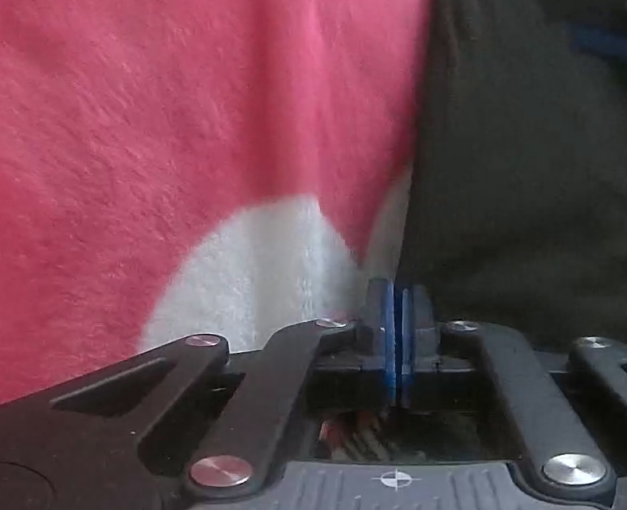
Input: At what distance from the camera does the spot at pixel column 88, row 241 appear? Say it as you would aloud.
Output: Fifteen centimetres.
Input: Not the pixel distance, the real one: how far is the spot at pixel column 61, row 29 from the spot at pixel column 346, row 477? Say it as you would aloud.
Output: Thirteen centimetres.
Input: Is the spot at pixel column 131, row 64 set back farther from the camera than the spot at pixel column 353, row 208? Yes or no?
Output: No.
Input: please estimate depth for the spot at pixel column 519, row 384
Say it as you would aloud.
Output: Eight centimetres.
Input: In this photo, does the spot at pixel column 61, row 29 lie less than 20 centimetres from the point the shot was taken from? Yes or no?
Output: Yes.
